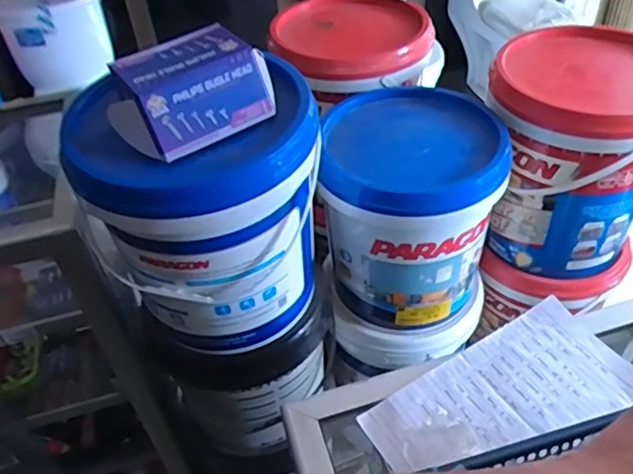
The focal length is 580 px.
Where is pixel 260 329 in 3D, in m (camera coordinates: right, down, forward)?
(-0.078, 0.129, 0.810)

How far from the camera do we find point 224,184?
2.002 feet

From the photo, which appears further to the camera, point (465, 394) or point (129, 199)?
point (129, 199)

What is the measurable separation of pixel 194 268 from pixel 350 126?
0.38 m

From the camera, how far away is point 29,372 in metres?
1.11

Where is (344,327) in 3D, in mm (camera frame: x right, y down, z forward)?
(49, 160, 1025)

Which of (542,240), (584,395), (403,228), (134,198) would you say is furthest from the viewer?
(542,240)

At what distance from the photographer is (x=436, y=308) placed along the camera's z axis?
38.84 inches

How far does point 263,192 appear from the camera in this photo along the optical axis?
62.3 centimetres

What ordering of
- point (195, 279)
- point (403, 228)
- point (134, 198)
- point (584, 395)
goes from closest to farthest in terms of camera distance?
point (584, 395) < point (134, 198) < point (195, 279) < point (403, 228)

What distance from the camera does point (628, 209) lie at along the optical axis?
1.00m

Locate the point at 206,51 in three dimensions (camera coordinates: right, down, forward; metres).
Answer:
(-0.120, -0.203, 0.635)

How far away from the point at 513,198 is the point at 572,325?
0.49 meters

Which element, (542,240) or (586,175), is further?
(542,240)

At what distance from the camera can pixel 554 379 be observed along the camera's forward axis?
546 millimetres

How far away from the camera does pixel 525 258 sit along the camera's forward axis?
1.10 m

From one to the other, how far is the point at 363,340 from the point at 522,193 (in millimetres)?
377

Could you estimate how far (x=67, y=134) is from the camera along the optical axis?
0.68 m

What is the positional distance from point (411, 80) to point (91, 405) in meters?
0.86

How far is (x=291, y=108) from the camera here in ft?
2.20

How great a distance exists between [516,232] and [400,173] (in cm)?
33.8

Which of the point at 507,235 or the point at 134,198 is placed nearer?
the point at 134,198

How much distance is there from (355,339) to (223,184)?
0.51 metres
